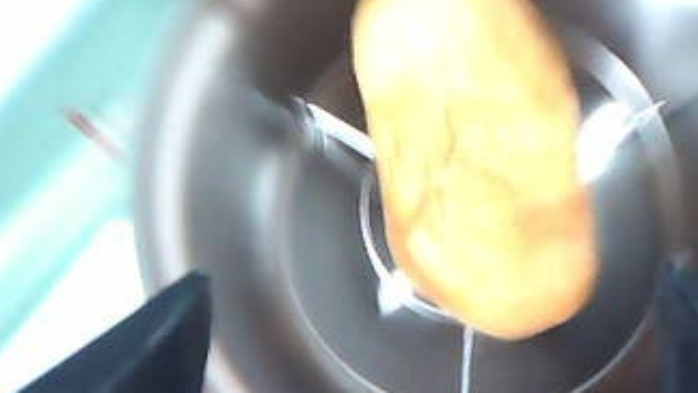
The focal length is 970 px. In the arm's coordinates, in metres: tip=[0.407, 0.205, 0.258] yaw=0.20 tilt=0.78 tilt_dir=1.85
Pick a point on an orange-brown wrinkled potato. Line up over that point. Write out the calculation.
Orange-brown wrinkled potato: at (470, 102)
Going straight down, the gripper lands at: (464, 389)
Error right in the picture ≈ 0.003 m
Error up in the picture ≈ 0.057 m
Picture right, in the arm's axes = (cos(yaw), sin(yaw)) = (cos(0.20), sin(0.20)) = (0.980, 0.199)
Picture up, in the arm's axes = (-sin(yaw), cos(yaw)) = (-0.199, 0.980)
Move = error right × picture right + error up × picture up = 0.003 × (0.980, 0.199) + 0.057 × (-0.199, 0.980) = (-0.008, 0.056) m
Target = tip + move = (0.407, 0.205) + (-0.008, 0.056) = (0.399, 0.261) m
Length of the move = √((-0.008)² + 0.056²) = 0.057 m
Lined up already (within 0.02 m)? 0.057 ≥ 0.02, so no
